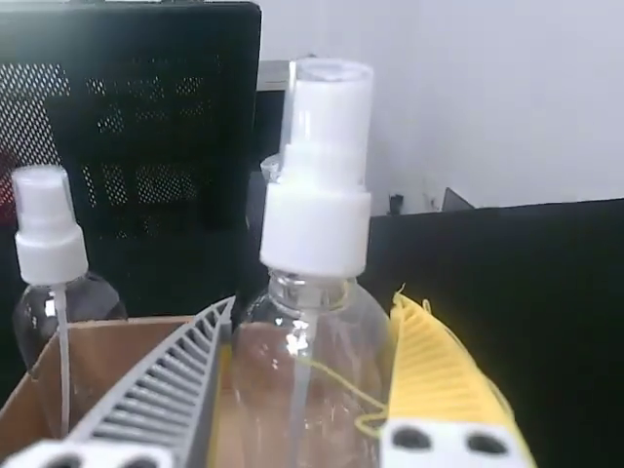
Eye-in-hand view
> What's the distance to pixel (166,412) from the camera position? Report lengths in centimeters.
approx. 8.3 cm
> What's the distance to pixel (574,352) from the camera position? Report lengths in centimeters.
approx. 31.7 cm
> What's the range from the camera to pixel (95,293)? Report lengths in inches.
approx. 6.9 in
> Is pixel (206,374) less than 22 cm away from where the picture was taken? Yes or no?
yes
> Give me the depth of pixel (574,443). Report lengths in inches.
approx. 9.7 in
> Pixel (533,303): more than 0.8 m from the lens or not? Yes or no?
no
